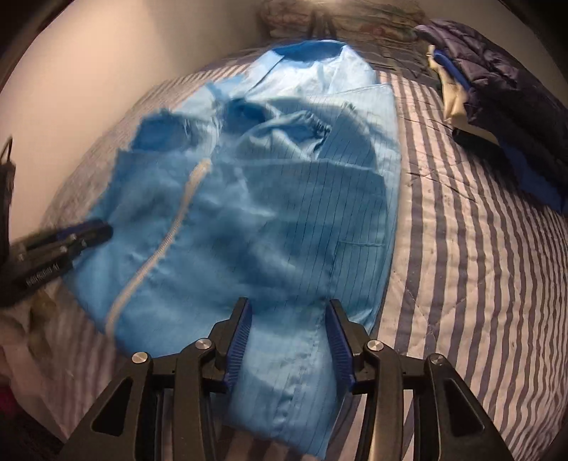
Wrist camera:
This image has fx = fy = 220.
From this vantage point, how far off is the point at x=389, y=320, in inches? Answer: Approx. 5.0 in.
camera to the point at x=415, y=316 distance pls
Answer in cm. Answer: Approx. 12.3 cm.
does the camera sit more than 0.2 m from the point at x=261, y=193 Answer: No.
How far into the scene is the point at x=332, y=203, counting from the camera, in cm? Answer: Approx. 13.7 cm.
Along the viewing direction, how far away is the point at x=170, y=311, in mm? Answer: Approx. 124 mm.
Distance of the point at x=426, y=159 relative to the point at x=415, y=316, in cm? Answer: Approx. 16.6 cm.
